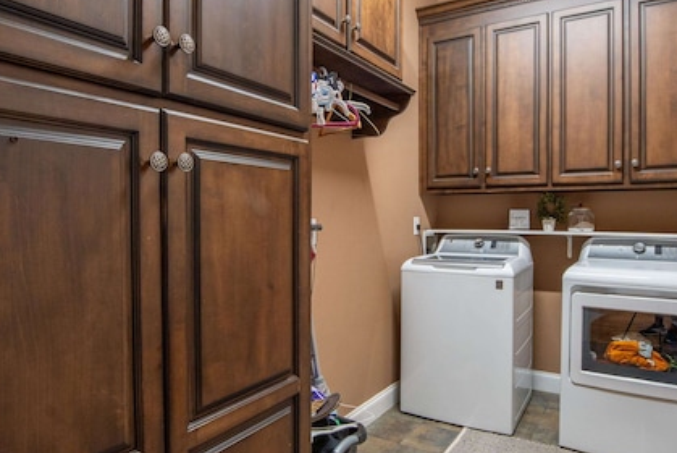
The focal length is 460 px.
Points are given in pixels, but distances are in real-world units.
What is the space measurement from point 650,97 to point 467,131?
1.00m

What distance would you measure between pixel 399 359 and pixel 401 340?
23cm

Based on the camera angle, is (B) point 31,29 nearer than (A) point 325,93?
Yes

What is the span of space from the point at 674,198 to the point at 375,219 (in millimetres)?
1779

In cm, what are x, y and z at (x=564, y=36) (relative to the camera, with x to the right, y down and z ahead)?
(131, -110, 260)

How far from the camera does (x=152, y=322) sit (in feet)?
2.70

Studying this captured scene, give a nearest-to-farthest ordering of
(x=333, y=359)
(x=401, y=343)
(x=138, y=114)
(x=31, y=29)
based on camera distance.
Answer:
(x=31, y=29), (x=138, y=114), (x=333, y=359), (x=401, y=343)

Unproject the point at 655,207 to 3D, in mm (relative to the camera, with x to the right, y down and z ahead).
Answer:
(1919, -113, 2712)

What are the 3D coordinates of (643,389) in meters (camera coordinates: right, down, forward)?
(1.46, 0.77, 2.16)

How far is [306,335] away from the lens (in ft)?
3.98

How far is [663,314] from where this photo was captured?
84.1 inches

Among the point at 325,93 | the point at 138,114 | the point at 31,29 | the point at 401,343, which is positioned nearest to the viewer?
the point at 31,29

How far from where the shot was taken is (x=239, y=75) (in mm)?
981

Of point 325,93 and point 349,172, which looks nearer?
point 325,93

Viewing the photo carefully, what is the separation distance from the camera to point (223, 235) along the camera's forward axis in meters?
0.95

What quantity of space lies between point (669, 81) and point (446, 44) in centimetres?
128

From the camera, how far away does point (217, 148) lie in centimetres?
94

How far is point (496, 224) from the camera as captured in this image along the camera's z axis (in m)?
3.20

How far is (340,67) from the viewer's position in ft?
6.88

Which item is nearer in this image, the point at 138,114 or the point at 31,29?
the point at 31,29

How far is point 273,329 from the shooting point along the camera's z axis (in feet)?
3.60

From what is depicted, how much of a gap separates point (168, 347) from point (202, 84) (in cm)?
49

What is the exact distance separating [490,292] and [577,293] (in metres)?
0.43
